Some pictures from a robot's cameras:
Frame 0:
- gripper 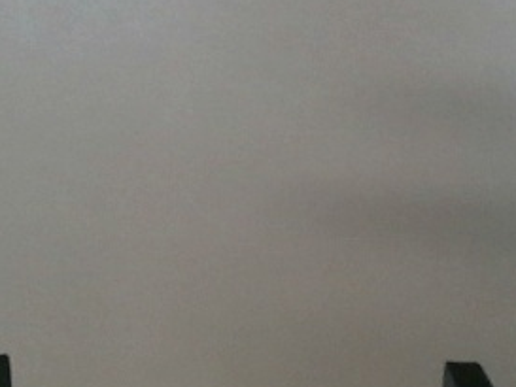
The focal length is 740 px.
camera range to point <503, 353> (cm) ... 62.7
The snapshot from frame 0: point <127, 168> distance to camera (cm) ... 59.1
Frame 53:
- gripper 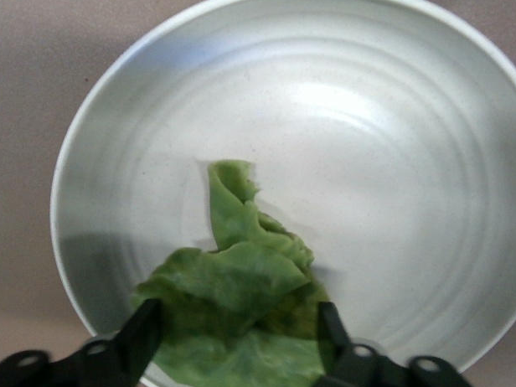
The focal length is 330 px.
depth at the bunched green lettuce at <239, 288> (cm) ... 13.6
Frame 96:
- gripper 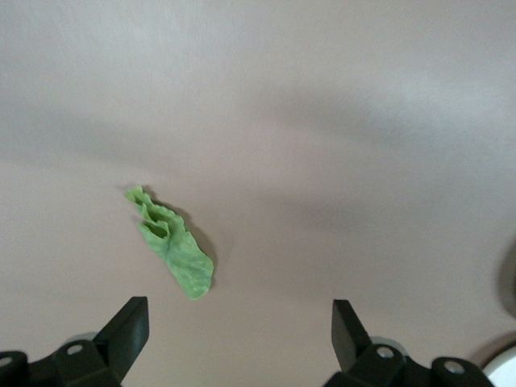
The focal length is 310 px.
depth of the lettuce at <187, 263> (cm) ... 37.5
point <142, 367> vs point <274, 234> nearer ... point <274, 234>
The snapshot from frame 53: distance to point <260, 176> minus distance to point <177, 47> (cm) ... 3.1
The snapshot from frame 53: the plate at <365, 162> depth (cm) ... 13.5
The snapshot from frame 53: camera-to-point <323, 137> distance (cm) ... 13.1
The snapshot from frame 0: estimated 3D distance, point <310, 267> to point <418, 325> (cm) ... 10.4
